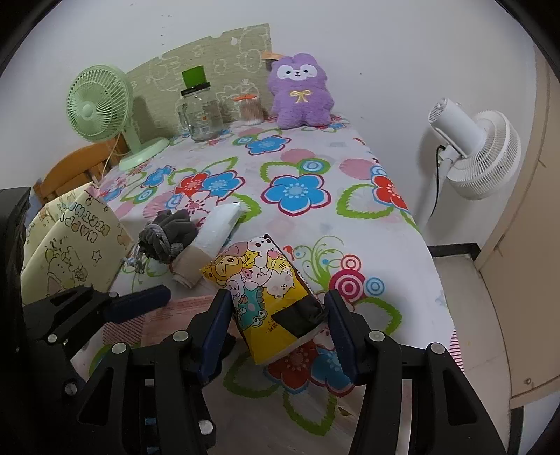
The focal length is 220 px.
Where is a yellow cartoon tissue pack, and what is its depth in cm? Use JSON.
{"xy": [277, 313], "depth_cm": 10.5}
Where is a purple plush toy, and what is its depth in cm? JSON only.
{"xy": [296, 79], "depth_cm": 37.0}
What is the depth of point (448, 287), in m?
0.821
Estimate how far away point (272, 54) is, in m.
0.394
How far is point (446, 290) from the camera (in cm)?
81.5
